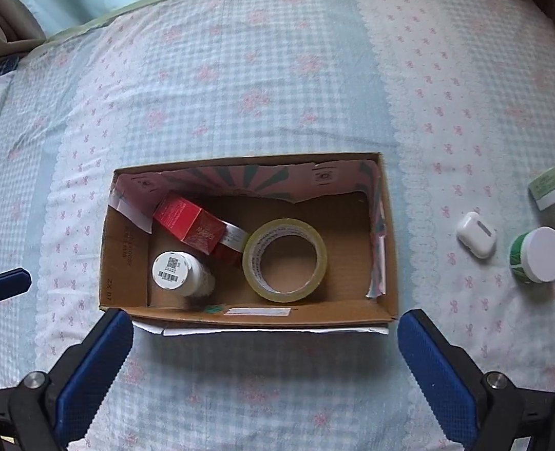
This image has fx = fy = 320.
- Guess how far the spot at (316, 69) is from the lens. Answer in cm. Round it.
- roughly 45 centimetres
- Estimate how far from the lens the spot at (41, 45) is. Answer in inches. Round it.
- roughly 26 inches
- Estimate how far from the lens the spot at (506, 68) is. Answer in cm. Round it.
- roughly 39 centimetres
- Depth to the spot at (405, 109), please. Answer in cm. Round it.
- roughly 41 centimetres
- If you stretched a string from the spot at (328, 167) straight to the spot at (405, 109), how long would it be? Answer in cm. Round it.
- roughly 19 centimetres
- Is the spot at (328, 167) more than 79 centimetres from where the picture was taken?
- no
